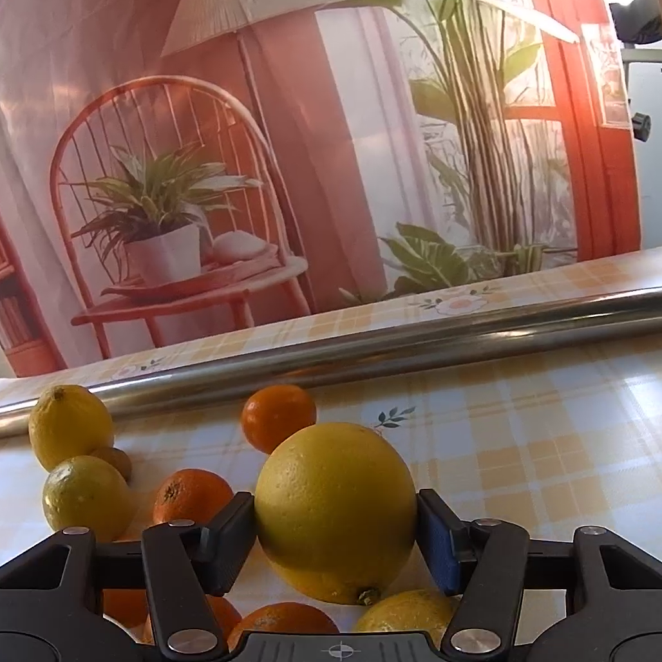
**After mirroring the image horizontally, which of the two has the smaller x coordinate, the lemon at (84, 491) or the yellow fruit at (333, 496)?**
The yellow fruit

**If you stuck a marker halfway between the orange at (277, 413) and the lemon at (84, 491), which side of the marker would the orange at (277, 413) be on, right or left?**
Right

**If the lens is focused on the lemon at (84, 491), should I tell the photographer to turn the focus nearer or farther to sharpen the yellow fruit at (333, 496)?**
Nearer

